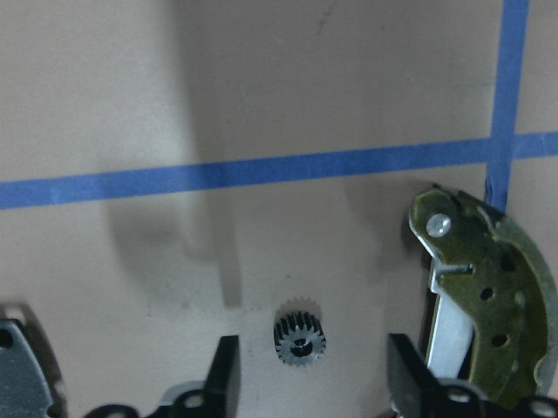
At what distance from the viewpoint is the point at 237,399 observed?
0.14 metres

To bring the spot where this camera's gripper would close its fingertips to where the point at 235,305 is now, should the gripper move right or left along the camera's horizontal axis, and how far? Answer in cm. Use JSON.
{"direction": "left", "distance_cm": 3.2}

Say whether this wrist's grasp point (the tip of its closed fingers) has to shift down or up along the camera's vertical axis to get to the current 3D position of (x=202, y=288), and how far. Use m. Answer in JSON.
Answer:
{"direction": "up", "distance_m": 0.025}

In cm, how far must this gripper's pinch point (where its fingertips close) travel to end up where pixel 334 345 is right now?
2.7

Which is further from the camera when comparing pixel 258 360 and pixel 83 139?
pixel 258 360

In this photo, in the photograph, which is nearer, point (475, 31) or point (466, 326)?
point (475, 31)

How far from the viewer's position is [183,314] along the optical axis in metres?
0.17

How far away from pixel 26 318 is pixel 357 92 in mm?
156

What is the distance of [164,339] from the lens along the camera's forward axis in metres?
0.17

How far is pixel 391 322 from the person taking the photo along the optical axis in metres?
0.18

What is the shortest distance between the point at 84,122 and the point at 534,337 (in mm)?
192

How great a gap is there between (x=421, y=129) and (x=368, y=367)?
0.369 feet

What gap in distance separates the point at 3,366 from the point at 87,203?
7.4 cm

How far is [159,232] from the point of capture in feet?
0.51

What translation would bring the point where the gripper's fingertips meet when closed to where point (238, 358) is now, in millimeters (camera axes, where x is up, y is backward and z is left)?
(5, 16, 28)

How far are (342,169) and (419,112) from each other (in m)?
0.04

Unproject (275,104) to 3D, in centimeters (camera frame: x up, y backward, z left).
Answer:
(3.8, -14.4, 0.2)

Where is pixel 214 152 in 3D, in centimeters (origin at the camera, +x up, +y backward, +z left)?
(2.1, -14.8, 2.4)

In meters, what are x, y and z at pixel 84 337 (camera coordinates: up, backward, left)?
(-0.053, -0.167, 0.082)

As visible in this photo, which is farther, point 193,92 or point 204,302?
point 204,302

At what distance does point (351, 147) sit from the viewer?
0.503 feet

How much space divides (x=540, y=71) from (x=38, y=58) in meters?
0.18

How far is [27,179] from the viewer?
142 millimetres

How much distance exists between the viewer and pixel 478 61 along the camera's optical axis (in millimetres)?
148

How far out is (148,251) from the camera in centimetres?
15.8
